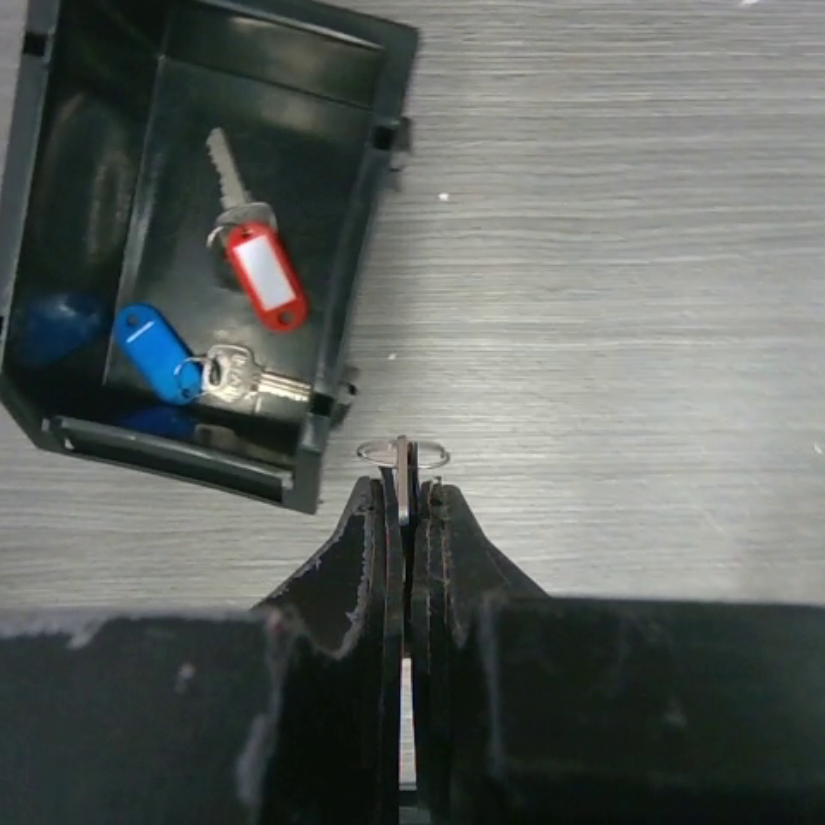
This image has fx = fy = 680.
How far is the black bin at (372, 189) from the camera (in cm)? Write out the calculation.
Real size ≈ 11.7 cm
Edge pixels: (2, 189), (360, 267)
Size in pixels = √((360 - 2)² + (267 - 189)²) = 366 px
Distance = focal length × real size / size in pixels = 680 × 11.7 / 366 = 21.7 cm
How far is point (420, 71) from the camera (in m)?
0.281
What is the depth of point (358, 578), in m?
0.090
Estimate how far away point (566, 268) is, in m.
0.296
